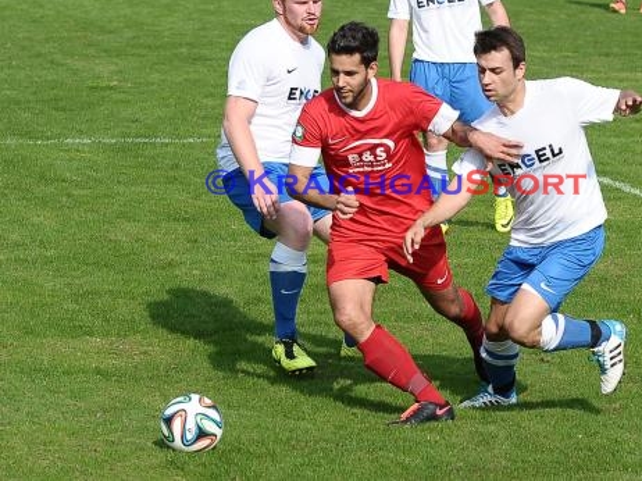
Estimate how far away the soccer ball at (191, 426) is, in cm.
1600.0
